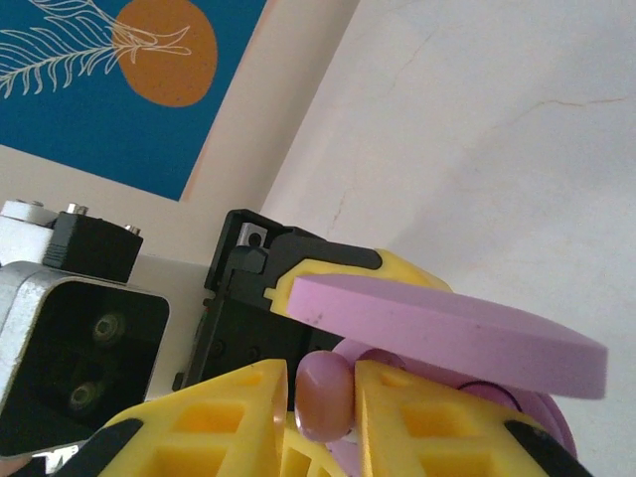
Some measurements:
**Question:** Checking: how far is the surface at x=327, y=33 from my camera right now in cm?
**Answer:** 73.1

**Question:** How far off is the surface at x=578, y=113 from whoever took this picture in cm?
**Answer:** 37.0

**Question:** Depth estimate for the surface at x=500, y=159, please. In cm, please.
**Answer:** 41.7

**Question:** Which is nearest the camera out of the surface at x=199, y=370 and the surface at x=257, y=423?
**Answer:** surface at x=257, y=423

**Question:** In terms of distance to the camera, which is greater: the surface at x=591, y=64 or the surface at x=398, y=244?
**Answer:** surface at x=398, y=244

